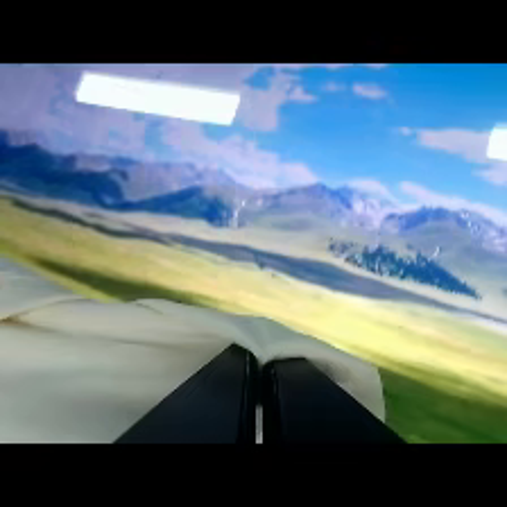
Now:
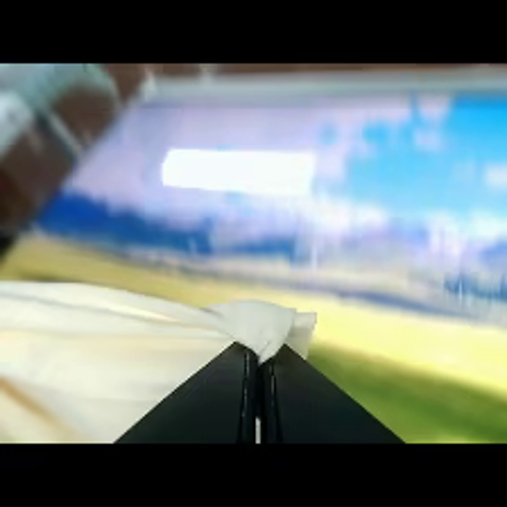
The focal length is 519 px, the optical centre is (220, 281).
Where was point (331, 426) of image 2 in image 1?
on the gripper
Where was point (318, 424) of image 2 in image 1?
on the gripper
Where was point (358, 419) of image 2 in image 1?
on the gripper
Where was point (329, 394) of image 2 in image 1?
on the gripper
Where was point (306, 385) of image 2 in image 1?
on the gripper
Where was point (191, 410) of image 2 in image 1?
on the gripper
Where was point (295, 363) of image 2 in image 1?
on the gripper
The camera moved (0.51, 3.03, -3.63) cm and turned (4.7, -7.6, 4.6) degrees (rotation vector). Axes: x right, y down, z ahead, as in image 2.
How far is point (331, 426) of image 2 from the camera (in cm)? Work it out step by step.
Match in image 1: it moves with the camera, so can't triangulate
Estimated depth ~ 10.9 cm
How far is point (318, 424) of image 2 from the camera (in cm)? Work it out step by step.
Match in image 1: it moves with the camera, so can't triangulate
Estimated depth ~ 11.2 cm
